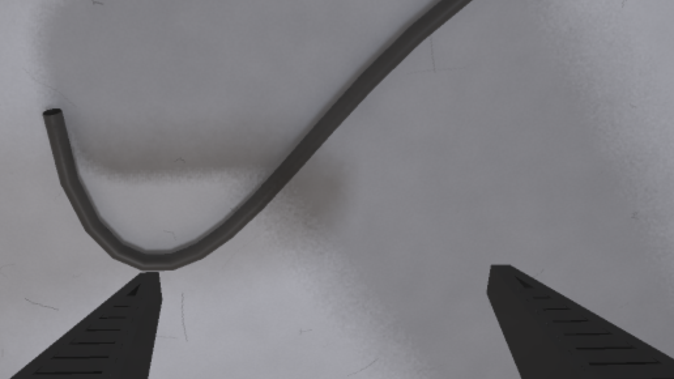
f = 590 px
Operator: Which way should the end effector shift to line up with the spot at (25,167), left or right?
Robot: left
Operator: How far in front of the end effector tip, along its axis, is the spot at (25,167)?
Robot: 5.0 cm
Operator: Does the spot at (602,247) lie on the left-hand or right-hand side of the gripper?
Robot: right
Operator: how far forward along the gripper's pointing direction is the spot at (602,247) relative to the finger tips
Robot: 5.7 cm
